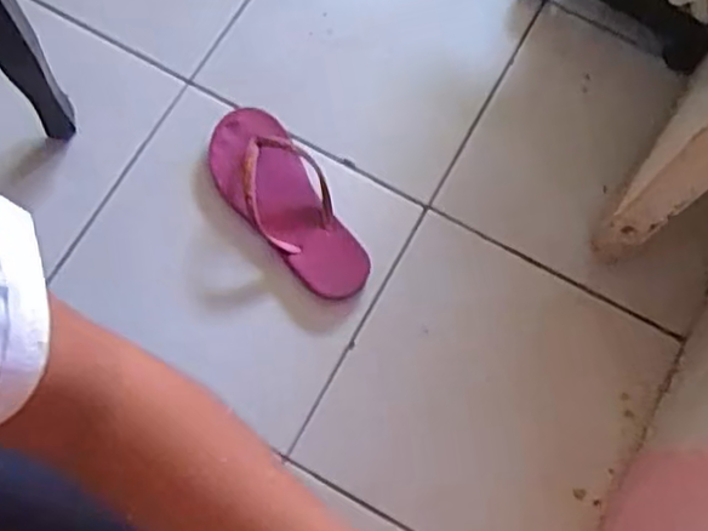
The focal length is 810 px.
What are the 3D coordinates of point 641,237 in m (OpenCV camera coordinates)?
(0.273, -0.027, 0.769)

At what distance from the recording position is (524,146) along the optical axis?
922 millimetres

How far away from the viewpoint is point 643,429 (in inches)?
31.71

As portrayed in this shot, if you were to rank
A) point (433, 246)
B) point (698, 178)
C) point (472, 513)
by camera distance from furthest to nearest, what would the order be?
point (433, 246) > point (472, 513) > point (698, 178)

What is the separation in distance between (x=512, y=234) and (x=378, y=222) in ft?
0.480

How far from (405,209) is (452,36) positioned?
0.818 ft

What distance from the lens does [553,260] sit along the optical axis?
866 millimetres

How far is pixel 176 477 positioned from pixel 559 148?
663mm

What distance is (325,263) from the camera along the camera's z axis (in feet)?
2.766

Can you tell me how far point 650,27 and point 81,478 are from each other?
0.830 metres

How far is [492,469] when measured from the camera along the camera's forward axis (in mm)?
798

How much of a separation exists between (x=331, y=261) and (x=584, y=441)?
312 mm

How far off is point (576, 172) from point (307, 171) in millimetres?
302

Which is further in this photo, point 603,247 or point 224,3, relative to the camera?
point 224,3

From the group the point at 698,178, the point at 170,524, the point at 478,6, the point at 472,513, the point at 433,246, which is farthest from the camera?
the point at 478,6

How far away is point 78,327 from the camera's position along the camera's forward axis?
381 millimetres

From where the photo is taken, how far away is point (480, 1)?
97.4 cm

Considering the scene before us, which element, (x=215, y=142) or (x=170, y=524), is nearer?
(x=170, y=524)

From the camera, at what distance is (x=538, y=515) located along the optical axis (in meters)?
0.780

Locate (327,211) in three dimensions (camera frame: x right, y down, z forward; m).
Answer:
(-0.028, -0.057, 0.854)

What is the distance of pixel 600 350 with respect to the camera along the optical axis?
0.837m

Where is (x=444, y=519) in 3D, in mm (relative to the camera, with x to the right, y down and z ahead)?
(88, 247, 786)

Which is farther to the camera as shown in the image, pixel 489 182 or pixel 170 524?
pixel 489 182
